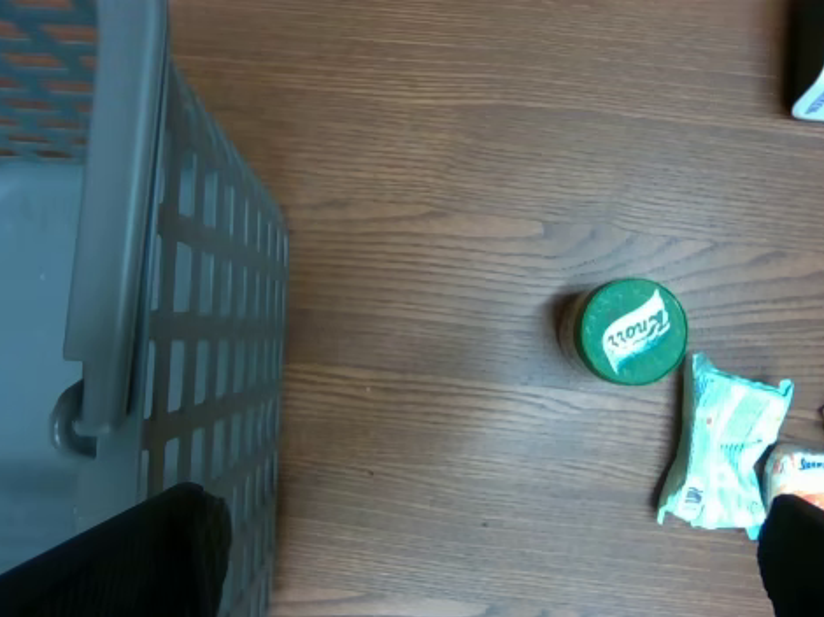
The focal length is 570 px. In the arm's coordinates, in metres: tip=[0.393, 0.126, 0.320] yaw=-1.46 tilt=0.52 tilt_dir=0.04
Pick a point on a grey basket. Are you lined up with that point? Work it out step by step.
Grey basket: pixel (106, 234)
Where the gripper would land: (466, 390)
Error right in the image: about -0.098 m
Error up in the image: about 0.057 m
Image right, in the arm's axes = (cos(yaw), sin(yaw)) = (cos(-1.46), sin(-1.46)) = (0.111, -0.994)
Image up, in the arm's axes = (-sin(yaw), cos(yaw)) = (0.994, 0.111)
Move = error right * image right + error up * image up = -0.098 * (0.111, -0.994) + 0.057 * (0.994, 0.111) = (0.046, 0.104) m
New position = tip + move = (0.393, 0.126) + (0.046, 0.104) = (0.439, 0.230) m
Length of the move = sqrt(0.046^2 + 0.104^2) = 0.114 m
Lined up (within 0.02 m)? 0.114 >= 0.02, so no
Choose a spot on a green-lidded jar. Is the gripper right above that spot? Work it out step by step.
Green-lidded jar: pixel (623, 326)
Where the gripper would land: (466, 390)
Error right in the image: about 0.090 m
Error up in the image: about 0.044 m
Image right, in the arm's axes = (cos(yaw), sin(yaw)) = (cos(-1.46), sin(-1.46)) = (0.111, -0.994)
Image up, in the arm's axes = (-sin(yaw), cos(yaw)) = (0.994, 0.111)
Move = error right * image right + error up * image up = 0.090 * (0.111, -0.994) + 0.044 * (0.994, 0.111) = (0.054, -0.085) m
New position = tip + move = (0.393, 0.126) + (0.054, -0.085) = (0.447, 0.041) m
Length of the move = sqrt(0.054^2 + (-0.085)^2) = 0.101 m
Lined up (within 0.02 m)? 0.101 >= 0.02, so no
